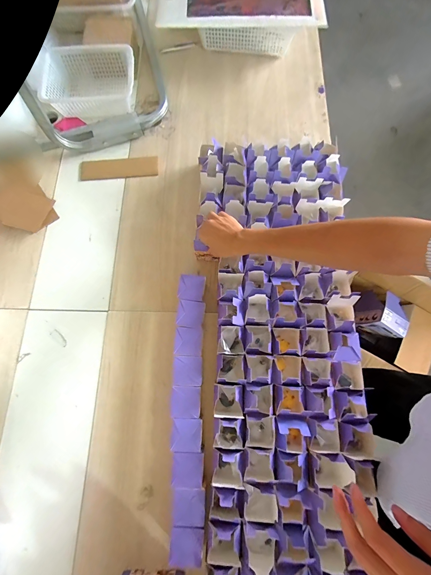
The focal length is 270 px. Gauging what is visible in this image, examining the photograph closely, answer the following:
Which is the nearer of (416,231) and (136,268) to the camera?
(416,231)

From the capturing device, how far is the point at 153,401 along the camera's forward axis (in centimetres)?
60.5

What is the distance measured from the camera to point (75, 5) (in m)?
0.831

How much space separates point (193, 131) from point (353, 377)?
0.794 m

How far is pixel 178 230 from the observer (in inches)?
28.07

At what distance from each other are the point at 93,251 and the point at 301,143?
2.037ft

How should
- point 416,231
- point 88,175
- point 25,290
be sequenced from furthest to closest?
point 88,175 > point 25,290 > point 416,231

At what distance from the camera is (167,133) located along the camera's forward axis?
0.806 meters

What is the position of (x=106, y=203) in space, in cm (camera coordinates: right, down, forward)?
(-30.9, -23.8, 75.4)

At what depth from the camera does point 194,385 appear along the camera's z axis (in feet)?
1.833

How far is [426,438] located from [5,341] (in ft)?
2.869

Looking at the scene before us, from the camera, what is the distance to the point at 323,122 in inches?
32.86

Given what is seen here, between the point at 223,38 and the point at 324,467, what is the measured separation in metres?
1.224

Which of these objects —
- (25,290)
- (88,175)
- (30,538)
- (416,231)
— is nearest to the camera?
(416,231)

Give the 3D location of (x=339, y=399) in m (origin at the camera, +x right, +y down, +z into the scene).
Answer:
(0.257, 0.232, 0.549)

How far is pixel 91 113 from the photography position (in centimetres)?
82.2

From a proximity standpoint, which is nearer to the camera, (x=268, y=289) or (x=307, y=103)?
(x=268, y=289)

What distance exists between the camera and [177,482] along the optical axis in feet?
1.662

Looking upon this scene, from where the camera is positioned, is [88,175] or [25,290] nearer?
[25,290]

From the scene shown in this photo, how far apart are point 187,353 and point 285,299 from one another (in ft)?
0.802

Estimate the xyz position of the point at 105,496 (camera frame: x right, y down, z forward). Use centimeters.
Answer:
(-23.5, 44.4, 56.5)

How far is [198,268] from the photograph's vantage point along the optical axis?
68.3 centimetres

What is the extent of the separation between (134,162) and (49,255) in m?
0.358
